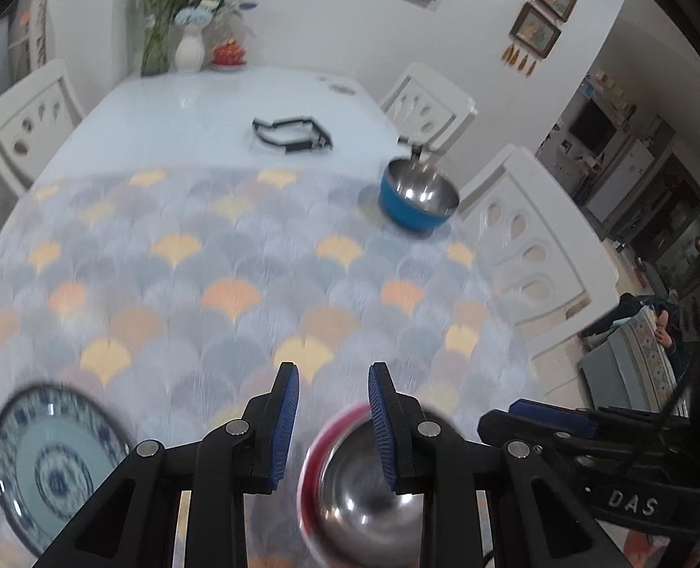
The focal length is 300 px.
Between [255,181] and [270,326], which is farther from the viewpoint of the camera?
[255,181]

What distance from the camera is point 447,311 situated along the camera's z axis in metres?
0.356

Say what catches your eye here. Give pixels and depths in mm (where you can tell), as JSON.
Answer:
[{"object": "patterned plate", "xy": [48, 466]}, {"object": "scale-print tablecloth", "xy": [217, 262], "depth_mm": 296}]

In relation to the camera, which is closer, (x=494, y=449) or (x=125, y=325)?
(x=494, y=449)

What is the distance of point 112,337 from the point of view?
21.1 cm

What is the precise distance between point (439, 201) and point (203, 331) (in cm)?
36.1

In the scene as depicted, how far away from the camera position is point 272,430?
7.6 centimetres

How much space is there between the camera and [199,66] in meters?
0.626

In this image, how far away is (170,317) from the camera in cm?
24.5

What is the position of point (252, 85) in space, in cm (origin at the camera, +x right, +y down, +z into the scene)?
(-24.7, -52.8, 63.8)

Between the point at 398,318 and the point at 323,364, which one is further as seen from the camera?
the point at 398,318

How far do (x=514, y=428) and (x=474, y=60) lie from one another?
128.7 centimetres

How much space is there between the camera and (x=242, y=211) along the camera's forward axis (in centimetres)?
34.8

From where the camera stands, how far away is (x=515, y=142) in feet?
4.107

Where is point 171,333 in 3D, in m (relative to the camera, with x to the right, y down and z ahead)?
(-0.162, 0.044, 0.237)

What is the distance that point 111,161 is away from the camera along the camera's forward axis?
0.343m

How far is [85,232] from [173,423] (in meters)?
0.258

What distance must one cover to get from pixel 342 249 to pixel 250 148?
26.2cm
